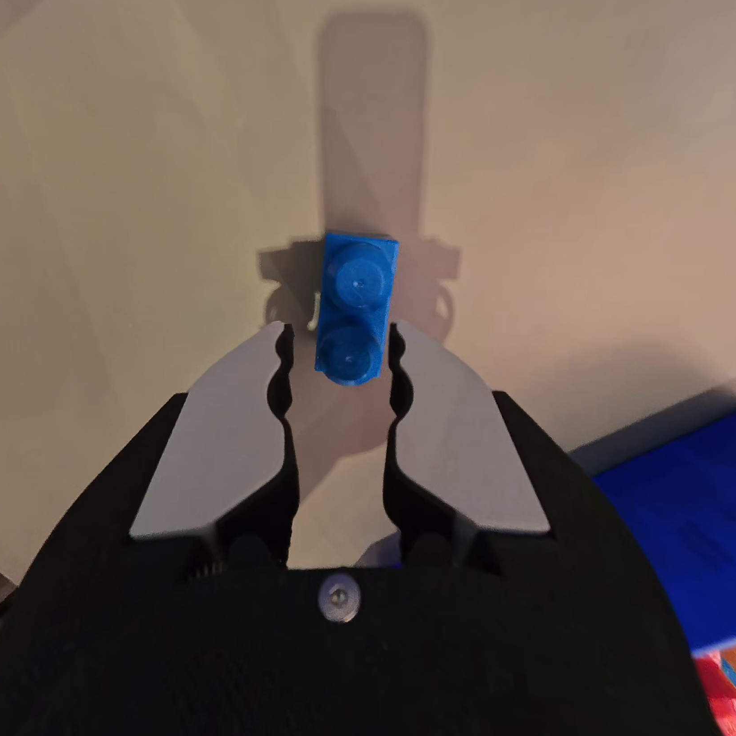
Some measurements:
Length of the straight line joining pixel [617, 283] and pixel [442, 473] (cm)? A rough figure will do.
Answer:
~18 cm.
Can you measure pixel [498, 26] to pixel [207, 199] (cm)? A rough figure will do.
Answer:
~15 cm.
What distance separates pixel [377, 324] from the camera (cm)? A rough figure will do.
Answer:
~16 cm.
